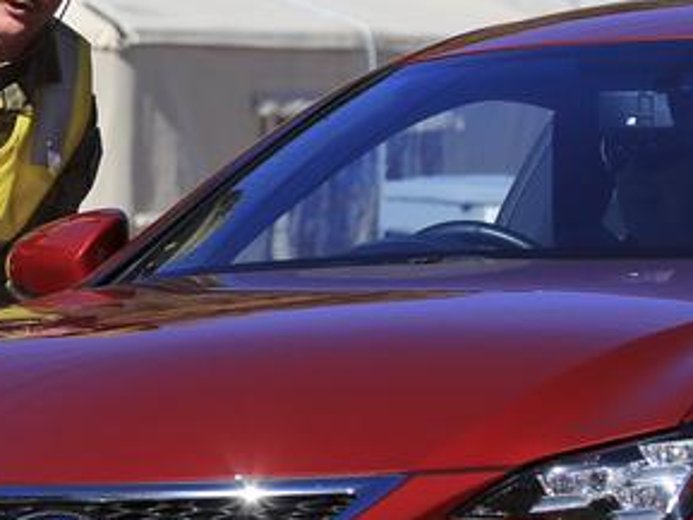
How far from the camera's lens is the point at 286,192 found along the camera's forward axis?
8.96m

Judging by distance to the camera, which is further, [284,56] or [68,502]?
[284,56]

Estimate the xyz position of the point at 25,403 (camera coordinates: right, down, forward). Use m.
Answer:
(-0.40, 0.18, 6.90)

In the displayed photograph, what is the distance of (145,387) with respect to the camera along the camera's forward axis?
6.84 metres

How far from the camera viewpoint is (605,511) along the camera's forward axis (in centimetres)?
636

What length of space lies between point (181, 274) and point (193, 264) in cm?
9

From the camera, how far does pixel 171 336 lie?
7.23 meters

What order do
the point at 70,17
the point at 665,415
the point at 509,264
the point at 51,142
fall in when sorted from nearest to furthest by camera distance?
the point at 665,415 < the point at 509,264 < the point at 51,142 < the point at 70,17

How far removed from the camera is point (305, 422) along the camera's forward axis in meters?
6.57

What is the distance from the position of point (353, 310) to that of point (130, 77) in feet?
31.9

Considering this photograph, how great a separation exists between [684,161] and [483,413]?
1859 millimetres

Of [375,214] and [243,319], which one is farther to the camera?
[375,214]

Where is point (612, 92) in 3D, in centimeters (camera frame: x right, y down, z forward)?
(42, -27, 866)

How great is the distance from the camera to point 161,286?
8258 mm

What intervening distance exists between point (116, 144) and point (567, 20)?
7857 mm

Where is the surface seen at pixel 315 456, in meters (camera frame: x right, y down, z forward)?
(-0.04, 0.23, 6.46)

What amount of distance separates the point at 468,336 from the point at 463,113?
2950 mm

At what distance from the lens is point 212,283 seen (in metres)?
8.17

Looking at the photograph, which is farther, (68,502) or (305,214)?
(305,214)

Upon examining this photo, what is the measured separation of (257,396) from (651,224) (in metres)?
1.54

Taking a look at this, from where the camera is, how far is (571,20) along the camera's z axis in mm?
9258

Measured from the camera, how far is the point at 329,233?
8988 mm

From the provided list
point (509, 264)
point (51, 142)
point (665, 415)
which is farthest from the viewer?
point (51, 142)
